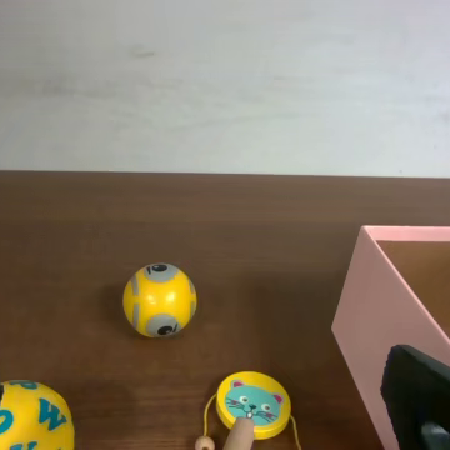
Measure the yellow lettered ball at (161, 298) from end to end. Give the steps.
True size ≈ 5.7 cm
Endpoints: (133, 327), (185, 275)
Size in pixels = √((185 - 133)² + (327 - 275)²) = 74 px
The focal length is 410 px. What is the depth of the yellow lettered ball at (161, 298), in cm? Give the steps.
Depth = focal length × true size / size in pixels = 410 × 5.7 / 74 = 31.6 cm
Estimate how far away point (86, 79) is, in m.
0.551
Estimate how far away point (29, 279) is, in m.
0.390
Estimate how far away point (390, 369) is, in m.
0.094
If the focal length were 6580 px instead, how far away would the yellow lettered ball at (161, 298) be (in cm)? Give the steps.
Depth = focal length × true size / size in pixels = 6580 × 5.7 / 74 = 506.8 cm
